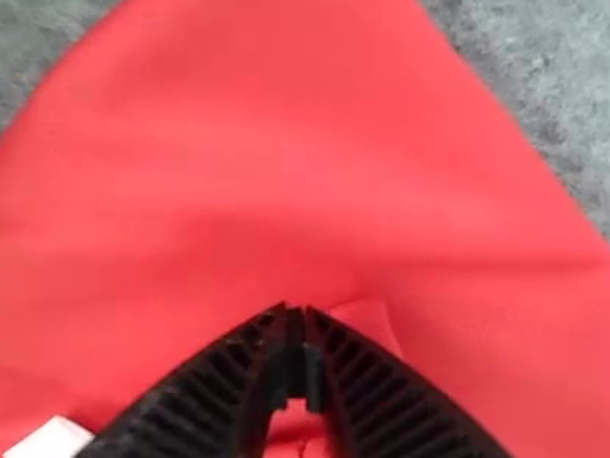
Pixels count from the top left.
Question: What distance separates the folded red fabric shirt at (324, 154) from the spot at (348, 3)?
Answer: The distance is about 3.0 cm.

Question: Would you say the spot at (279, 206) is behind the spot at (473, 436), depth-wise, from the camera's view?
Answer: Yes.

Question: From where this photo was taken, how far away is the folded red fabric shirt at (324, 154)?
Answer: 13.9 cm or so.

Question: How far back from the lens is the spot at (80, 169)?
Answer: Somewhere near 14.4 cm.

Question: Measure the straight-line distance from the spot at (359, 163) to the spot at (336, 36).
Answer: My estimate is 2.6 cm.

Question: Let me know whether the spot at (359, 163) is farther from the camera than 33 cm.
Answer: No.

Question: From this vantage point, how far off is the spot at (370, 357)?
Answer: Maybe 11.8 cm.

